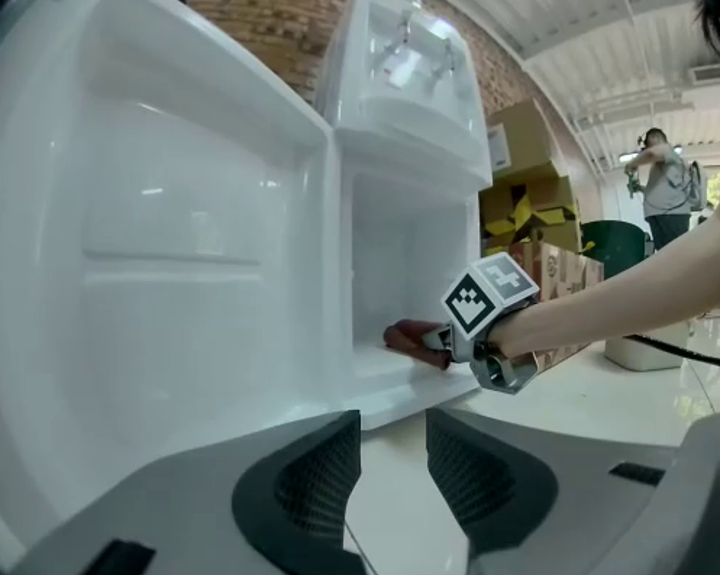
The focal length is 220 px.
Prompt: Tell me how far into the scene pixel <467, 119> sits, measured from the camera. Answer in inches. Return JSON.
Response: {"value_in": 13.1}

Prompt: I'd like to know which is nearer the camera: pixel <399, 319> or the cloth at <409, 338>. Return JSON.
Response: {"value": "cloth at <409, 338>"}

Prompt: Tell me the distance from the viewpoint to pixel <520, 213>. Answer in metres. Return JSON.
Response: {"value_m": 0.544}

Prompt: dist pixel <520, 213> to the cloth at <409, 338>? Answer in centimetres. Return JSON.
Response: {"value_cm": 54.1}

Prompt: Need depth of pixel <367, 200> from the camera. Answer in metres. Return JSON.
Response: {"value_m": 0.381}

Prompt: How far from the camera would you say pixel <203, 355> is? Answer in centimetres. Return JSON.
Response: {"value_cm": 15.3}

